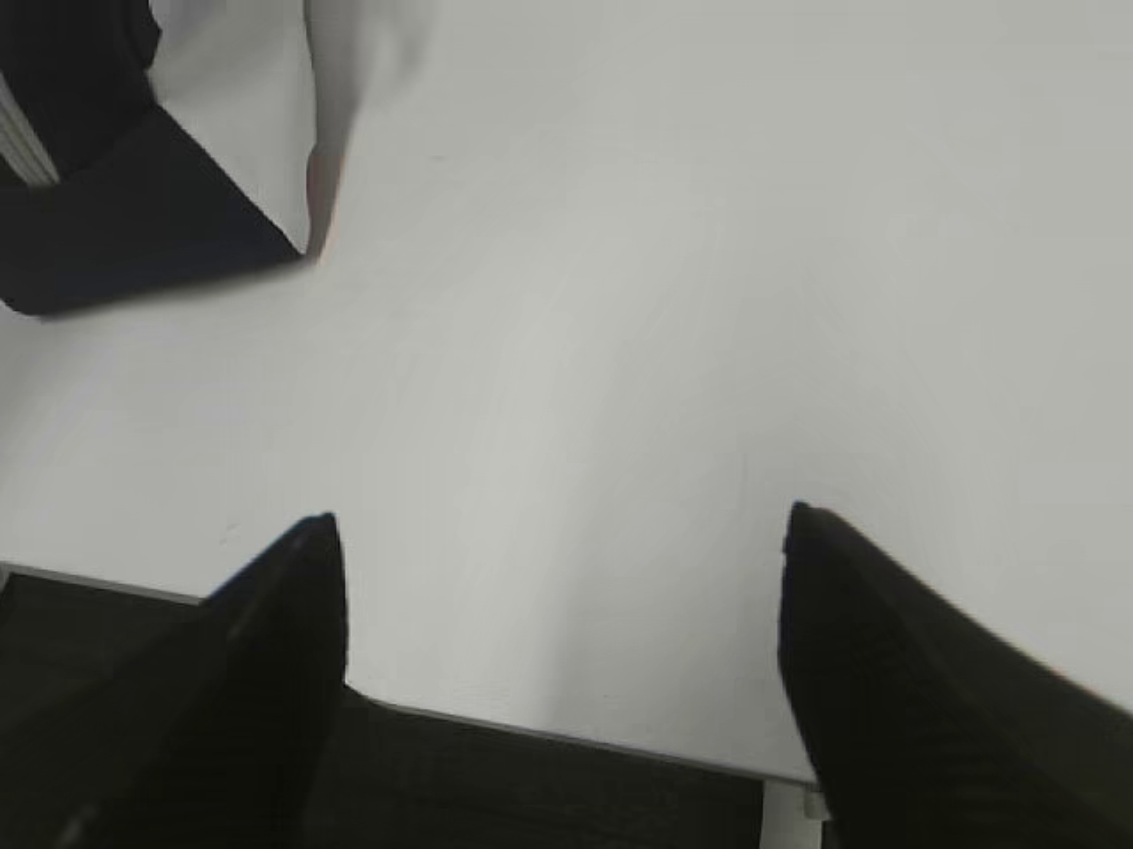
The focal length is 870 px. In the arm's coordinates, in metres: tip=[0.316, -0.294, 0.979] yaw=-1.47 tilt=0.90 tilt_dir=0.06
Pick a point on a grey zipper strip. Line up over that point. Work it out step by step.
Grey zipper strip: pixel (25, 154)
Spot straight below the gripper: (520, 738)
Gap right in the picture ≈ -0.180 m
Gap up in the picture ≈ 0.188 m
Picture right, in the arm's axes = (cos(yaw), sin(yaw)) = (cos(-1.47), sin(-1.47)) = (0.101, -0.995)
Picture up, in the arm's axes = (-sin(yaw), cos(yaw)) = (0.995, 0.101)
Move = gap right * picture right + gap up * picture up = -0.180 * (0.101, -0.995) + 0.188 * (0.995, 0.101) = (0.169, 0.198) m
Target = tip + move = (0.316, -0.294) + (0.169, 0.198) = (0.485, -0.096) m
Length of the move = sqrt(0.169^2 + 0.198^2) = 0.260 m
Lined up before moving (within 0.02 m)? 0.260 >= 0.02, so no
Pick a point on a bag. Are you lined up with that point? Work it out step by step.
Bag: pixel (160, 119)
Spot straight below the gripper: (520, 738)
Gap right in the picture ≈ -0.144 m
Gap up in the picture ≈ 0.221 m
Picture right, in the arm's axes = (cos(yaw), sin(yaw)) = (cos(-1.47), sin(-1.47)) = (0.101, -0.995)
Picture up, in the arm's axes = (-sin(yaw), cos(yaw)) = (0.995, 0.101)
Move = gap right * picture right + gap up * picture up = -0.144 * (0.101, -0.995) + 0.221 * (0.995, 0.101) = (0.205, 0.166) m
Target = tip + move = (0.316, -0.294) + (0.205, 0.166) = (0.521, -0.128) m
Length of the move = sqrt(0.205^2 + 0.166^2) = 0.264 m
Lined up (within 0.02 m)? 0.264 >= 0.02, so no
